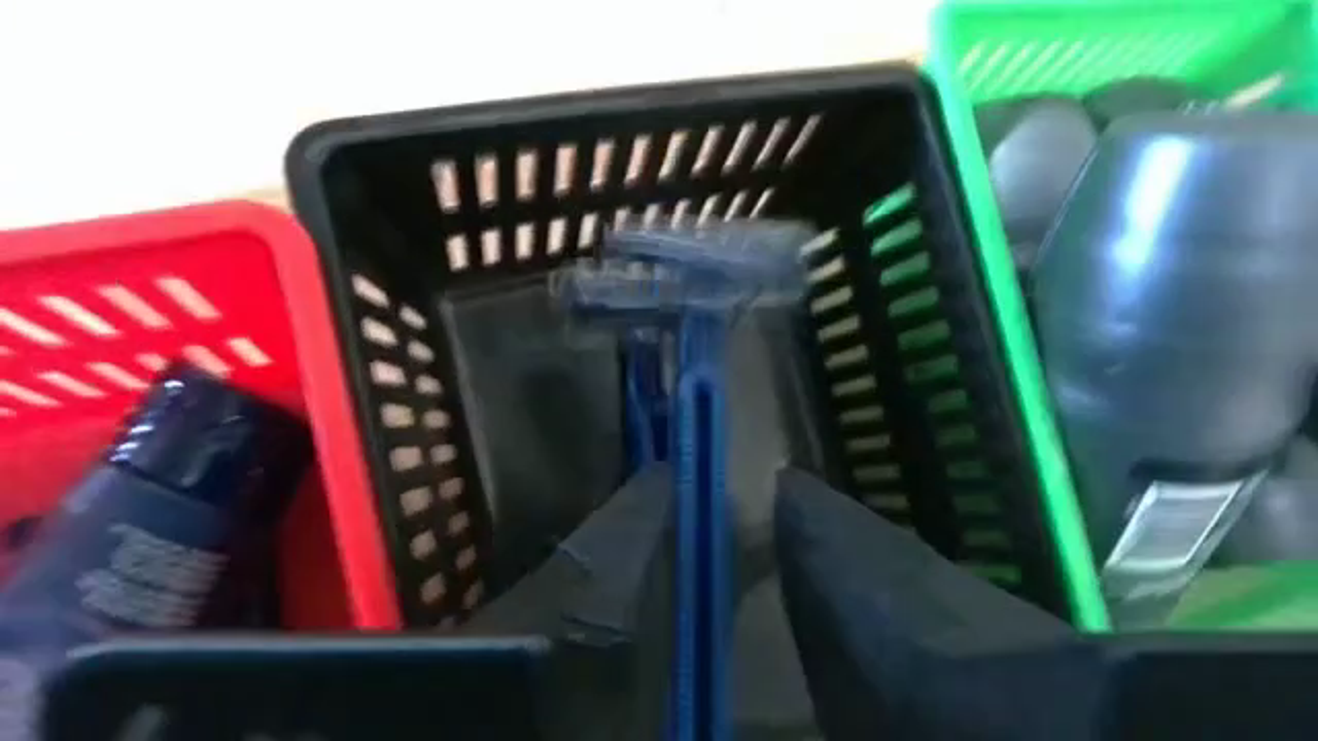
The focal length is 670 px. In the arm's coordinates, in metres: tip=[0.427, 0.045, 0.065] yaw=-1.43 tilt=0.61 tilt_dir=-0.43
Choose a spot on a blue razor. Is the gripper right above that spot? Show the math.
Blue razor: pixel (684, 431)
Going straight down, the gripper lands at: (632, 491)
Gap right in the image: about -0.009 m (measured in the arm's xy plane; from this camera angle, the point appears right of the landing spot)
Gap up in the image: about 0.010 m
Image right, in the arm's axes = (cos(yaw), sin(yaw)) = (cos(-1.43), sin(-1.43)) = (0.140, -0.990)
Image up, in the arm's axes = (-sin(yaw), cos(yaw)) = (0.990, 0.140)
Move = gap right * image right + gap up * image up = -0.009 * (0.140, -0.990) + 0.010 * (0.990, 0.140) = (0.009, 0.010) m
Goal = tip + move = (0.427, 0.045) + (0.009, 0.010) = (0.436, 0.055) m
Length of the move = sqrt(0.009^2 + 0.010^2) = 0.013 m
Lined up (within 0.02 m)? 0.013 < 0.02, so yes
